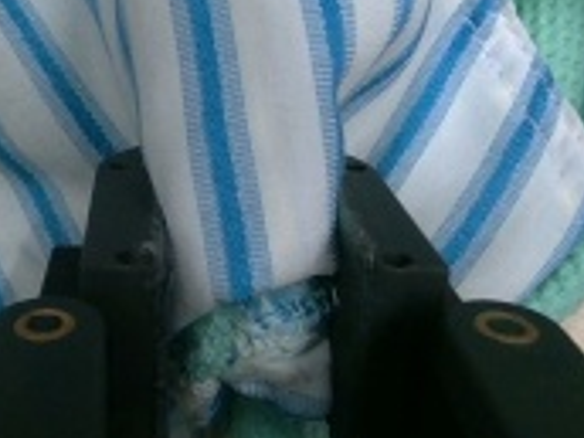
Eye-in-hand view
[request] Give me the direct distance from the surface at x=473, y=276 to the surface at x=273, y=259.
[reply] 2.8 centimeters
[request] Give me the direct distance from the surface at x=232, y=208 to the surface at x=106, y=49.
[reply] 2.7 centimeters
[request] Give me the direct distance from the surface at x=436, y=164 to the surface at x=52, y=212.
[reply] 5.0 centimeters
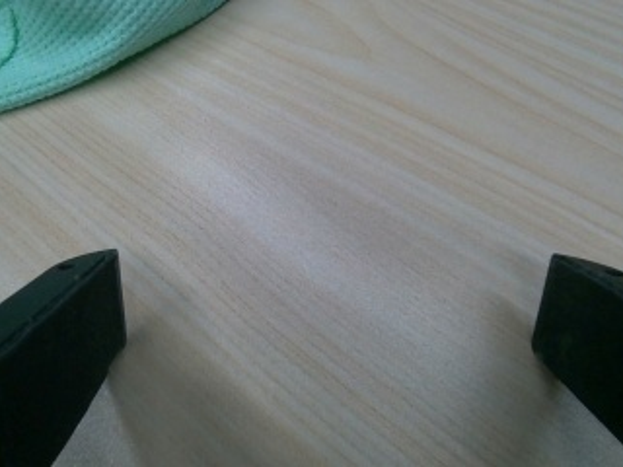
[request] Give me the direct distance from the surface at x=575, y=250 to the surface at x=450, y=405.
[reply] 5.3 centimeters
[request] Give me the direct distance from the surface at x=571, y=104 to the surface at x=403, y=259.
[reply] 7.8 centimeters
[request] Give me the direct distance from the surface at x=440, y=115 to the surface at x=507, y=215.
[reply] 3.6 centimeters
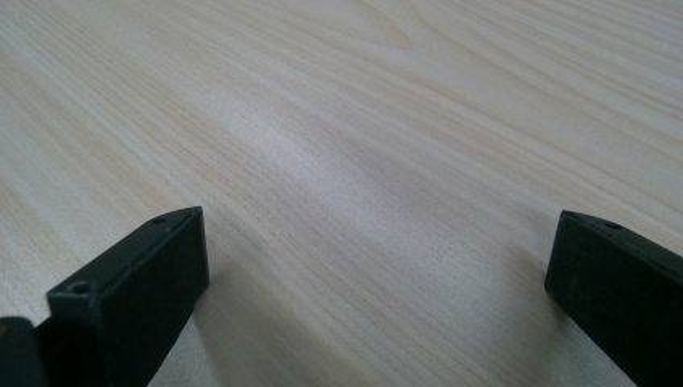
[request] Give me the direct distance from the surface at x=248, y=110 to the surface at x=276, y=231.
[reply] 4.8 centimeters
[request] Give me the direct distance from the surface at x=638, y=24 to the surface at x=337, y=339.
[reply] 17.3 centimeters
[request] Give me the direct distance from the surface at x=194, y=250 to the surface at x=653, y=236.
[reply] 12.7 centimeters
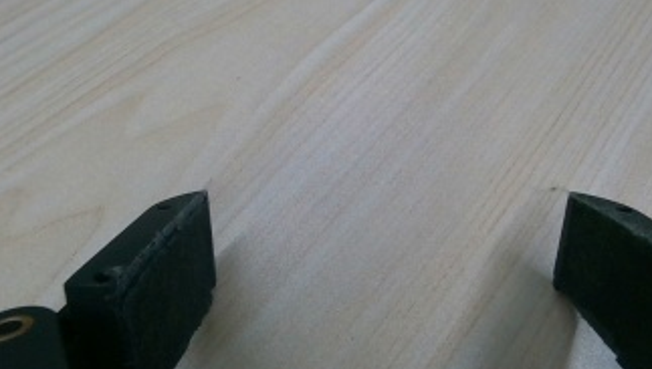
[request] Give me the direct distance from the surface at x=346, y=33 to the surface at x=134, y=190.
[reply] 7.9 centimeters
[request] Give me the direct distance from the surface at x=370, y=59 to the surface at x=164, y=9.
[reply] 7.2 centimeters
[request] Give me the direct distance from the surface at x=279, y=146 to the surface at x=55, y=83.
[reply] 7.2 centimeters
